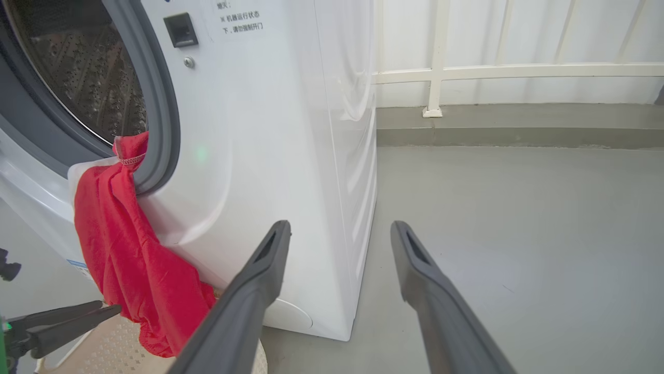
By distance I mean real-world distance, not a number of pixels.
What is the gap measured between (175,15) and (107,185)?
0.788 ft

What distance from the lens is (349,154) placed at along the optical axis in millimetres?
338

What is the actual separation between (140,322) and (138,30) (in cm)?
37.0

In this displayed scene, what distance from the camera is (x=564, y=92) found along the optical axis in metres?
0.937

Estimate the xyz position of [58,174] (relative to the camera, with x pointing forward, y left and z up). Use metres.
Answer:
(0.344, 0.389, 0.047)

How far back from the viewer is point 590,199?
635mm

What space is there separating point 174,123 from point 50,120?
0.924 feet

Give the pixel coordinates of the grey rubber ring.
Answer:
(160,103)

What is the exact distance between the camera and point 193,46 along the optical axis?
19.2cm

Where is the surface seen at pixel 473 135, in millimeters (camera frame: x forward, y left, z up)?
(908, -517, 259)

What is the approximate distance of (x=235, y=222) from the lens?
0.286 m

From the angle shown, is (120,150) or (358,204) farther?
(358,204)

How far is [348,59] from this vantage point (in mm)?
300

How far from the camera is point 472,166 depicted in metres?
0.830

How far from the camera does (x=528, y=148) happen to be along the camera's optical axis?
0.869 meters

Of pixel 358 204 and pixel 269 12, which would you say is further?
pixel 358 204

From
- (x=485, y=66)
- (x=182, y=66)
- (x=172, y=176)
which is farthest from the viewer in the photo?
(x=485, y=66)

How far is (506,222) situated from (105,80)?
97.6cm
